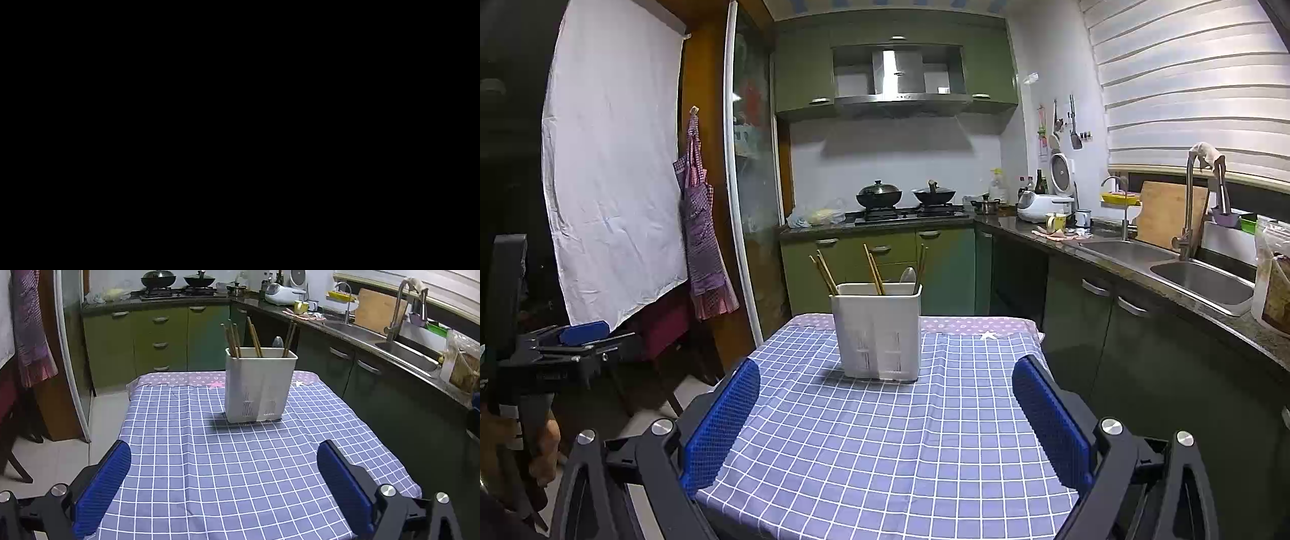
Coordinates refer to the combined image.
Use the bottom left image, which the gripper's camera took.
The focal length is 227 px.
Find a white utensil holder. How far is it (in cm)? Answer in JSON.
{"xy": [258, 384], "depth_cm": 47.0}
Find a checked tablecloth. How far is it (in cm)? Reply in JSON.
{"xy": [225, 470], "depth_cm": 38.7}
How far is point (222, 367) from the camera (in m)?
2.308
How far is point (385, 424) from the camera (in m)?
0.822
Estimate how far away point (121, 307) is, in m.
1.613
